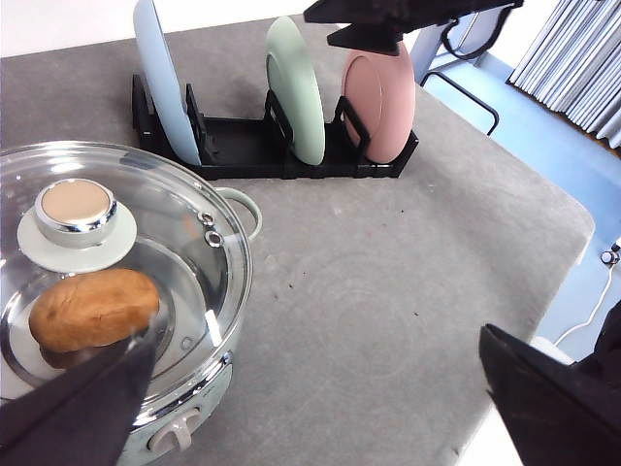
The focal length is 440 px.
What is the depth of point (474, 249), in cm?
69.3
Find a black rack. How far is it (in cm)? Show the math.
Location: (238, 148)
Edges: (268, 176), (276, 98)
Size in pixels = √((276 − 268)² + (176 − 98)²) = 78 px
True size ≈ 11.6 cm
Distance from the camera = focal length × true size ÷ size in pixels = 440 × 11.6 ÷ 78 = 65.4 cm
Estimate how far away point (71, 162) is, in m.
0.382
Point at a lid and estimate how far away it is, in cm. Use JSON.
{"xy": [169, 249], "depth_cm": 45.8}
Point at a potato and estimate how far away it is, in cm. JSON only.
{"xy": [91, 310], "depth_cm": 34.2}
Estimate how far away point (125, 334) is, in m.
0.364
